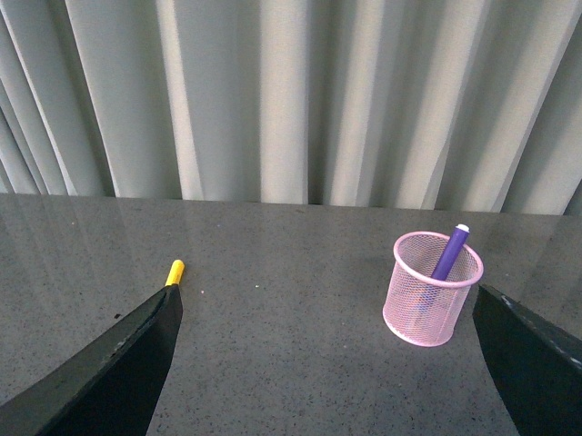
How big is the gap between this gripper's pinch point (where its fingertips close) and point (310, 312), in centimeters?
34.4

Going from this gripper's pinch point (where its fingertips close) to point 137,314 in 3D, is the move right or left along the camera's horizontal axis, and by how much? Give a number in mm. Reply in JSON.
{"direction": "left", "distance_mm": 44}

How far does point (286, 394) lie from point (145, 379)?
29.1 centimetres

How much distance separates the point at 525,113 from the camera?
566mm

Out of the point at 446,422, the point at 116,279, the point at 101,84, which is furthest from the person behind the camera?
the point at 101,84

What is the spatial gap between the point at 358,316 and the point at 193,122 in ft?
1.269

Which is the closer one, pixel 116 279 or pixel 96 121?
pixel 116 279

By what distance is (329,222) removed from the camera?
62.2cm

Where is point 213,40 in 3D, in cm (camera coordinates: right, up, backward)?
(-11.3, 26.8, -52.8)

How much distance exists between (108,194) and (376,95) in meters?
0.526

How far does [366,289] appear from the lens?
47.4 centimetres

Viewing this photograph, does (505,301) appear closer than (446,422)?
Yes

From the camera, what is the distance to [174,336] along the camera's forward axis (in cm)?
9.6

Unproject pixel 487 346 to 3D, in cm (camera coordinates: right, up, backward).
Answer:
(5.1, -3.2, -9.3)

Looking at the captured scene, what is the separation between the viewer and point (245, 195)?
698mm

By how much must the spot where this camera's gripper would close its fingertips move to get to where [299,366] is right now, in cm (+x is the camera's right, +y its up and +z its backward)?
(0.0, -12.4, -26.6)

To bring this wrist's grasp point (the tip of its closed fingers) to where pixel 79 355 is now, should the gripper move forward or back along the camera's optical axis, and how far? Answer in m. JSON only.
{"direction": "back", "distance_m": 0.031}

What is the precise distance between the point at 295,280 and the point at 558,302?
1.135 feet

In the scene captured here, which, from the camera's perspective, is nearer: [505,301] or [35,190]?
[505,301]

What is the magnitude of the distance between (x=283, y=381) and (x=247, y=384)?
0.034 m

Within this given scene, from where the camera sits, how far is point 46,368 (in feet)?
1.171

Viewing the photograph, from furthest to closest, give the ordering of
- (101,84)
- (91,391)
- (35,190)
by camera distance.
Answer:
(35,190)
(101,84)
(91,391)

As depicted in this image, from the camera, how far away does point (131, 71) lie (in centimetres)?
55.8

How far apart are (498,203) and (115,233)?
0.671 meters

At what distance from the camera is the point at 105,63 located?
52.9cm

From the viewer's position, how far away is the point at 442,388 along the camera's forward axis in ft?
1.156

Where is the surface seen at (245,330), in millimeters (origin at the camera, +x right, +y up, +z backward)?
(-51, -120, -406)
